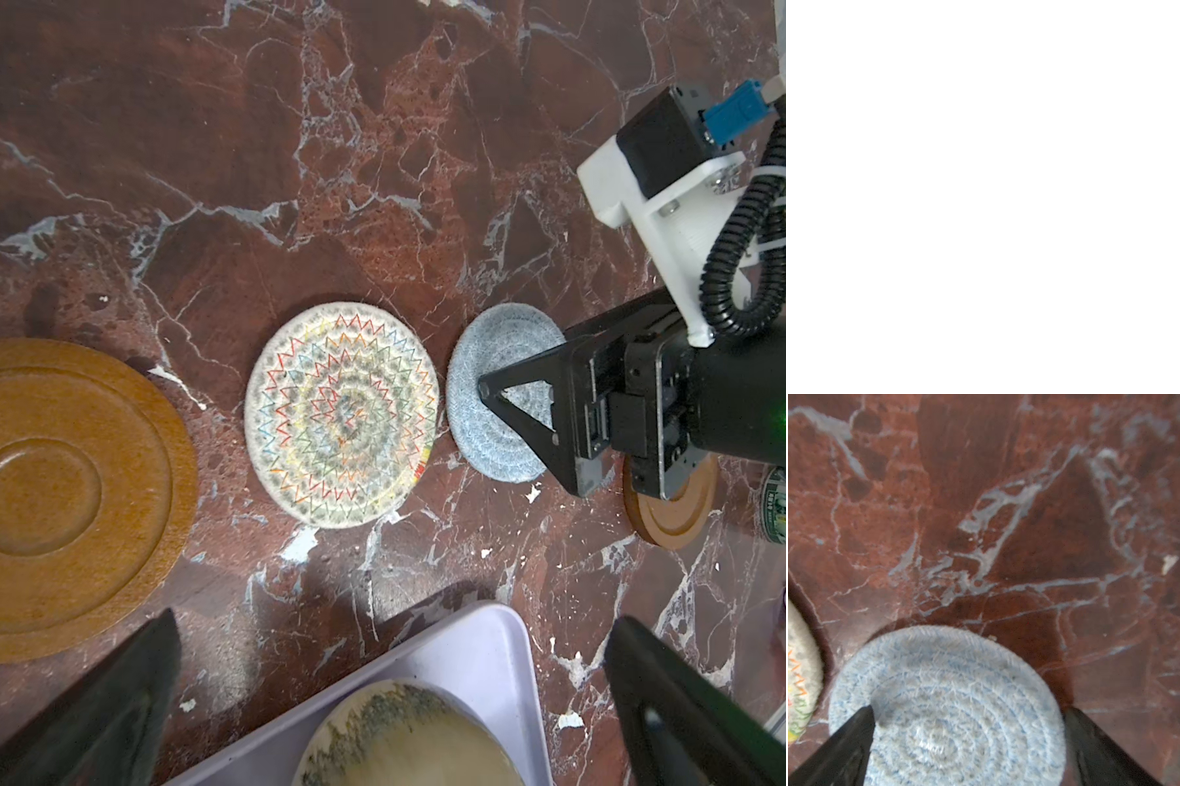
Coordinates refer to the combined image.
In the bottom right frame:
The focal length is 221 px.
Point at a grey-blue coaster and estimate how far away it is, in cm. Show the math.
Pixel: (948, 700)
Edge pixels: (829, 706), (1058, 706)
Size in the image = 1058 - 829 = 229 px
True size ≈ 10.1 cm
Depth = focal length * true size / size in the image = 221 * 10.1 / 229 = 9.7 cm
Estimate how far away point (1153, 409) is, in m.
0.066
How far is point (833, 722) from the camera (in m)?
0.104
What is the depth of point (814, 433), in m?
0.078
